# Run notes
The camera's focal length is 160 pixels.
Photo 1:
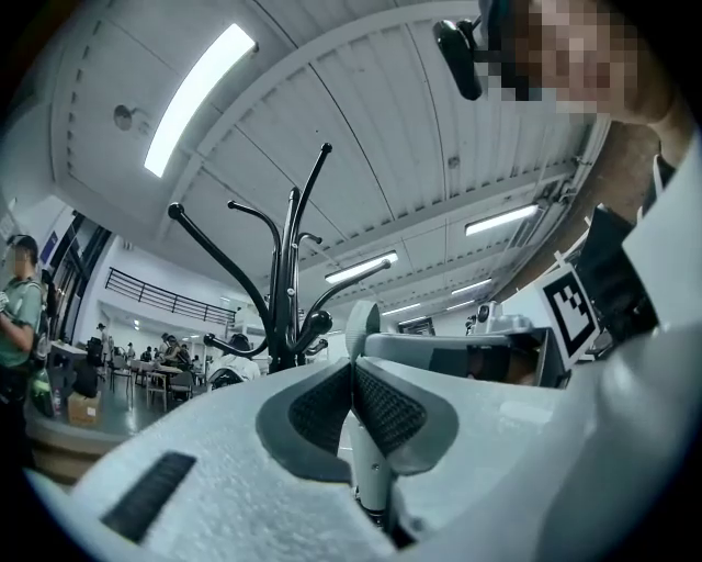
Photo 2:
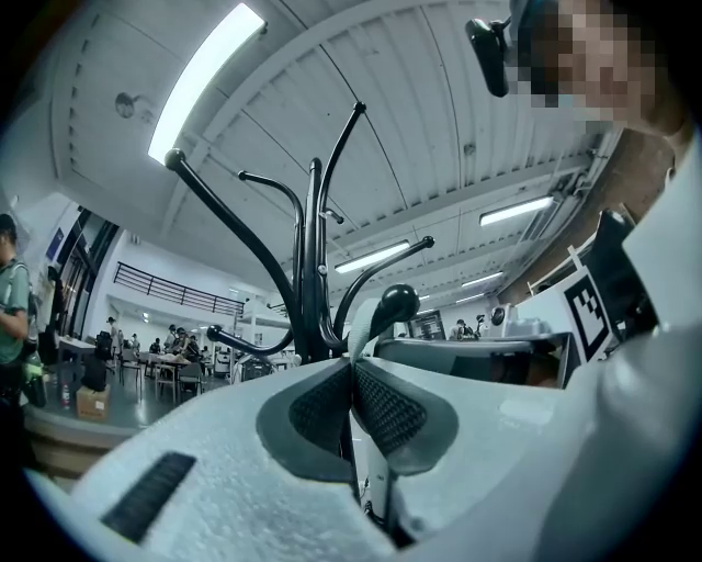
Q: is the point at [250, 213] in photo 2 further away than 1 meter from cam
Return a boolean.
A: True
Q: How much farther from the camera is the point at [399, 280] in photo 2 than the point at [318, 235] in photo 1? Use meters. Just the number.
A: 1.56
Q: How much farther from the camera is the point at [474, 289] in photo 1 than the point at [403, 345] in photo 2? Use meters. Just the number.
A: 3.88
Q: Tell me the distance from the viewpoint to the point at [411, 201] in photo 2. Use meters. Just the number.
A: 1.88
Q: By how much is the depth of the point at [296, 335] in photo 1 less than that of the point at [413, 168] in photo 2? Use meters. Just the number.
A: 1.24
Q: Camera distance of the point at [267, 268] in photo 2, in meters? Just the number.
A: 0.16
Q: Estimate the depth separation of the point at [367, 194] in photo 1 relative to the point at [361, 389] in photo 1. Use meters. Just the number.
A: 1.62
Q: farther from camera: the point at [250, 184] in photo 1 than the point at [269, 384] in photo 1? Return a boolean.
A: True
